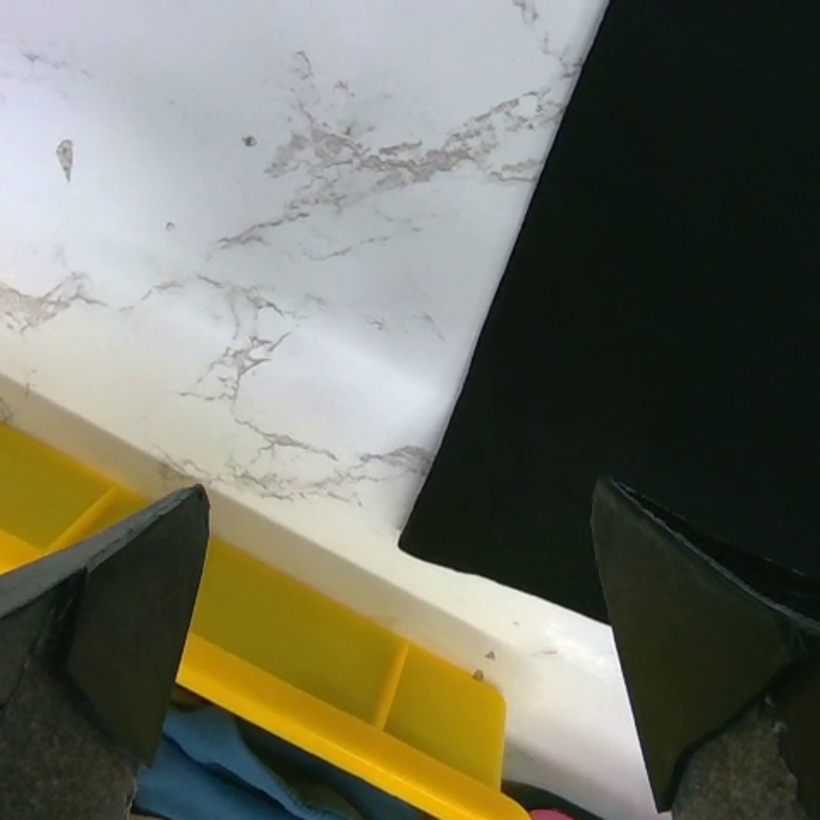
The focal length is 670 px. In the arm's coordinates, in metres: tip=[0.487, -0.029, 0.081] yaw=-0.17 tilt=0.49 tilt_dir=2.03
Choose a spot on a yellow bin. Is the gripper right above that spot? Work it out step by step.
Yellow bin: at (292, 627)
Going straight down, the gripper lands at: (463, 378)
Gap right in the picture: about -0.055 m
Gap up in the picture: about -0.096 m
Picture right, in the arm's axes = (cos(yaw), sin(yaw)) = (cos(-0.17), sin(-0.17)) = (0.986, -0.169)
Picture up, in the arm's axes = (-sin(yaw), cos(yaw)) = (0.169, 0.986)
Move = gap right * picture right + gap up * picture up = -0.055 * (0.986, -0.169) + (-0.096) * (0.169, 0.986) = (-0.070, -0.085) m
New position = tip + move = (0.487, -0.029) + (-0.070, -0.085) = (0.417, -0.114) m
Length of the move = sqrt((-0.070)^2 + (-0.085)^2) = 0.110 m
Lined up (within 0.02 m)? 0.110 >= 0.02, so no
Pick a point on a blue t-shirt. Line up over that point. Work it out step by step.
Blue t-shirt: at (232, 772)
Going straight down, the gripper lands at: (463, 378)
Gap right in the picture: about -0.057 m
Gap up in the picture: about -0.118 m
Picture right, in the arm's axes = (cos(yaw), sin(yaw)) = (cos(-0.17), sin(-0.17)) = (0.986, -0.169)
Picture up, in the arm's axes = (-sin(yaw), cos(yaw)) = (0.169, 0.986)
Move = gap right * picture right + gap up * picture up = -0.057 * (0.986, -0.169) + (-0.118) * (0.169, 0.986) = (-0.076, -0.107) m
New position = tip + move = (0.487, -0.029) + (-0.076, -0.107) = (0.411, -0.136) m
Length of the move = sqrt((-0.076)^2 + (-0.107)^2) = 0.131 m
Lined up already (within 0.02 m)? 0.131 >= 0.02, so no
